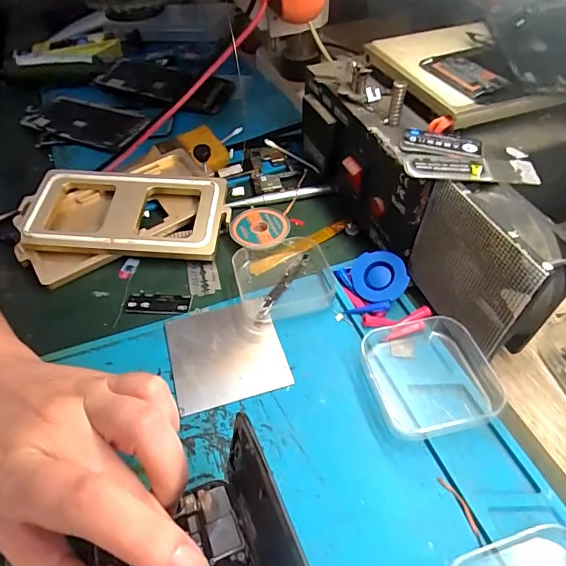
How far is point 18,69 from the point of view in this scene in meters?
0.51

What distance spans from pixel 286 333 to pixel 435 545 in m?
0.13

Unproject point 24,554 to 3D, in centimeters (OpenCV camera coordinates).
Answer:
(-11.0, 11.5, 17.7)

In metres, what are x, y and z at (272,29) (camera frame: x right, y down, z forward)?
(-0.010, -0.241, 0.401)

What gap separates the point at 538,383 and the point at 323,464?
5.35 inches

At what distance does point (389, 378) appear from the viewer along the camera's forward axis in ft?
0.81

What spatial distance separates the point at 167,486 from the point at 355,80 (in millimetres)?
267

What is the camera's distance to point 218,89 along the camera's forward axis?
484mm

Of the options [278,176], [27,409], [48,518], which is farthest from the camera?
[278,176]

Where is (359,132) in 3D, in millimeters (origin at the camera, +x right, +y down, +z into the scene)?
(51, -101, 288)

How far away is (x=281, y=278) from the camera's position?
0.30 meters

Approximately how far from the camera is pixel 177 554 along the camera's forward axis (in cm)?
14.2

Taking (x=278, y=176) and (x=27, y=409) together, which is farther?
(x=278, y=176)

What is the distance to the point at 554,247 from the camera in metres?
0.20

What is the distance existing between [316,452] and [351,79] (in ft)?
0.78

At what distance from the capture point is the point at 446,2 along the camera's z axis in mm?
644

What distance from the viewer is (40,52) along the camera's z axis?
52.4cm

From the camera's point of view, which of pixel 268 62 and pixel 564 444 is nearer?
pixel 564 444

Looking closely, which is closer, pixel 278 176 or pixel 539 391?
pixel 539 391

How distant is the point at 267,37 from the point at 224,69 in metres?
0.08

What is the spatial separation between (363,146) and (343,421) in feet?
0.58

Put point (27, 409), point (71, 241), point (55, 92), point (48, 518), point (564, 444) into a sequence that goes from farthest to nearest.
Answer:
point (55, 92)
point (71, 241)
point (564, 444)
point (27, 409)
point (48, 518)

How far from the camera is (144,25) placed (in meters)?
0.56
